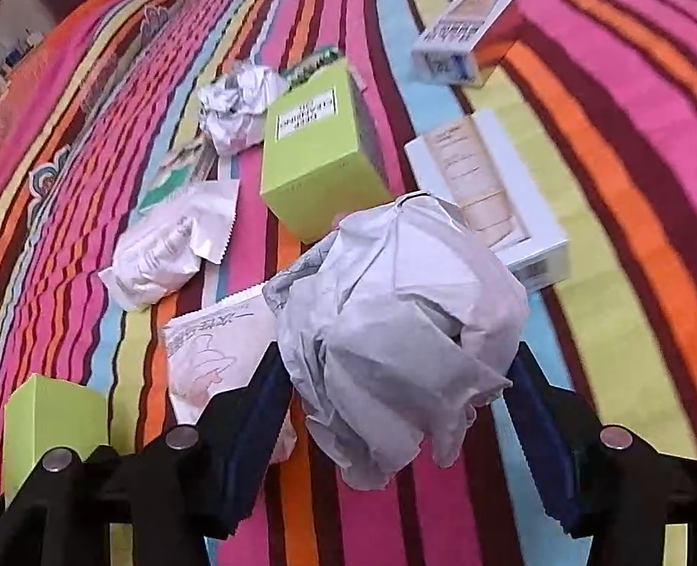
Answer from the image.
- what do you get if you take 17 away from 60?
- 43
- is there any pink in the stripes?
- yes, some of the stripes are bright pink.
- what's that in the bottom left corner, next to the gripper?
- a lime-green box
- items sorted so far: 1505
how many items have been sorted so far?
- 1505 items
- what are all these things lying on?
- they're lying on a colourful striped cloth.
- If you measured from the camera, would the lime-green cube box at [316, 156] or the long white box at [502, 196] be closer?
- the long white box
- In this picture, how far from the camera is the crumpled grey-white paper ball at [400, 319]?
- 0.084 m
